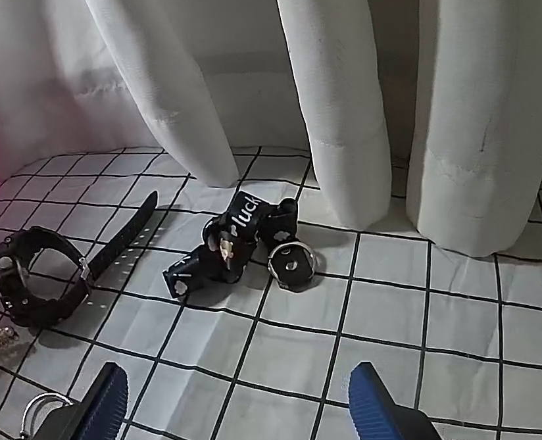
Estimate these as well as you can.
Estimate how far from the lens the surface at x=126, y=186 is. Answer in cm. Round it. 33 cm
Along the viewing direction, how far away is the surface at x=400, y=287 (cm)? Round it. 23 cm
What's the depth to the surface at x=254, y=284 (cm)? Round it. 24 cm
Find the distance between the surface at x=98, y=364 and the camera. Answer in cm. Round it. 21 cm
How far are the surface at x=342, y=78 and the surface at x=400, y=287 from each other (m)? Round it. 0.12 m
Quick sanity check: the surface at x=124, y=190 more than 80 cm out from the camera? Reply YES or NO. NO
